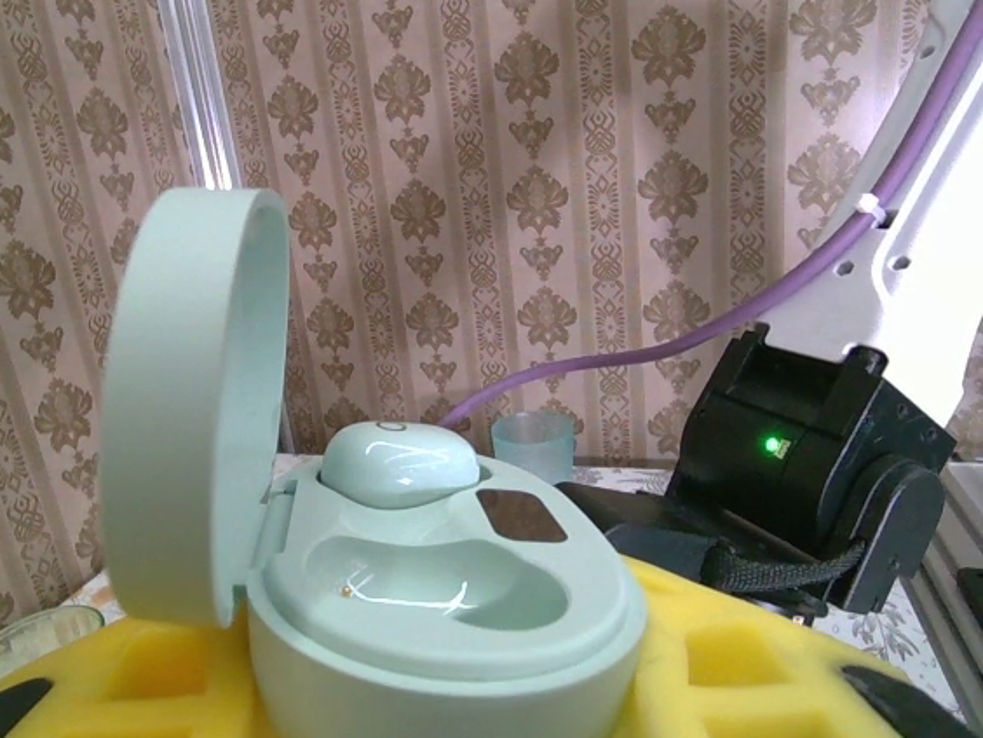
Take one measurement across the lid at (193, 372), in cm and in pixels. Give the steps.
Actual span ≈ 3.7 cm
Edge pixels: (173, 620), (209, 190)
Span in the image = sqrt((209 - 173)^2 + (620 - 190)^2) = 432 px
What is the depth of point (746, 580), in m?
0.225
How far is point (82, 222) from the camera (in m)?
0.687
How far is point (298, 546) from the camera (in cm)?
6.8
